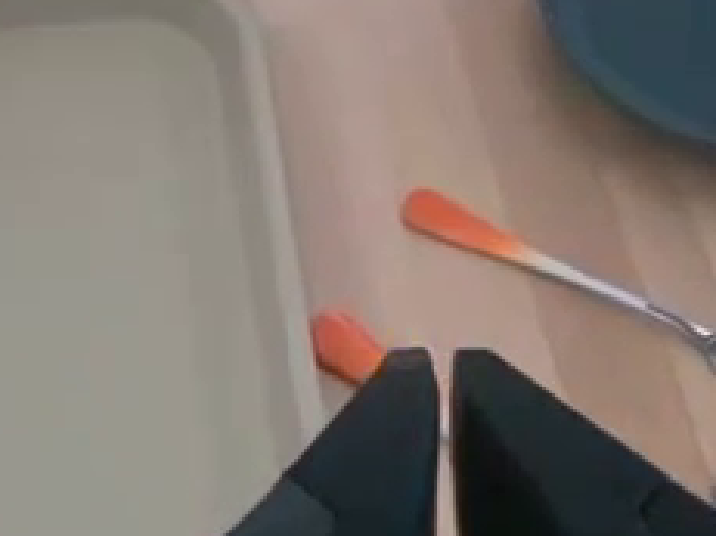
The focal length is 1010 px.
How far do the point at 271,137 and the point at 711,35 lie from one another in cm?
22.1

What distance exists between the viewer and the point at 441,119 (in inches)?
18.44

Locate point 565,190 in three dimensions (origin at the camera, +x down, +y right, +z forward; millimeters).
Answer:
(-35, 93, 454)

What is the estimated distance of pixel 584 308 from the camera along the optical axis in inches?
16.79

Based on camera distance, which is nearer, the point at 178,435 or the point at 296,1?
the point at 178,435

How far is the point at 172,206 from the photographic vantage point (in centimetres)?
43.6

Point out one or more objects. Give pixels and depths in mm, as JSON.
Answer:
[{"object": "fork", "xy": [649, 305], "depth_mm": 424}]

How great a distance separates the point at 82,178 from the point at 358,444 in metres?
0.382

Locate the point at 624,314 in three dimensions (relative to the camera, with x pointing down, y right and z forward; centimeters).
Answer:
(1.9, 11.2, 42.7)

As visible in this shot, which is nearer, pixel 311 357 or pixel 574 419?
pixel 574 419

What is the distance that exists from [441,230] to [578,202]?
0.065 meters

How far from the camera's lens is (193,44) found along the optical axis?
0.479m

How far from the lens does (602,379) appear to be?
412 mm

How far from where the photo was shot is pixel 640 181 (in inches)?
18.05

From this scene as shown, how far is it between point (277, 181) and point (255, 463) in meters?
0.120

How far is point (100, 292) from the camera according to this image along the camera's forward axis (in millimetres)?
416

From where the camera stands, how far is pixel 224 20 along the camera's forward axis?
1.544 ft

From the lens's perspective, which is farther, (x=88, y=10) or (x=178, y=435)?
(x=88, y=10)
